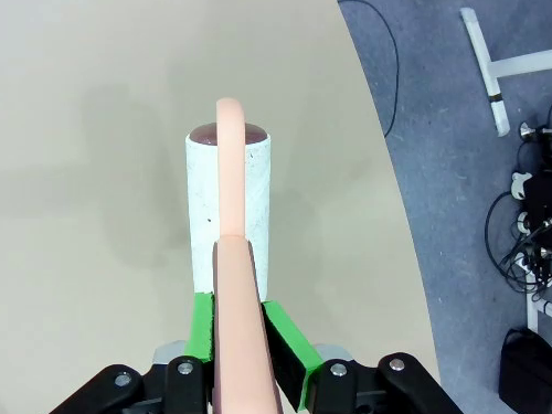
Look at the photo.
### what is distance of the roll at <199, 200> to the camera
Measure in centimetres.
18.6 centimetres.

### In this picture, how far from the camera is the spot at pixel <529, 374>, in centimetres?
126.1 centimetres.

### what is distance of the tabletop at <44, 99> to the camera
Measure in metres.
0.275 metres.

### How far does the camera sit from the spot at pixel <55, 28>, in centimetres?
26.7 centimetres.

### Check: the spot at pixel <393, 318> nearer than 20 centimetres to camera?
No.

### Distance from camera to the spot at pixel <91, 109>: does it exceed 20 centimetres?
Yes.

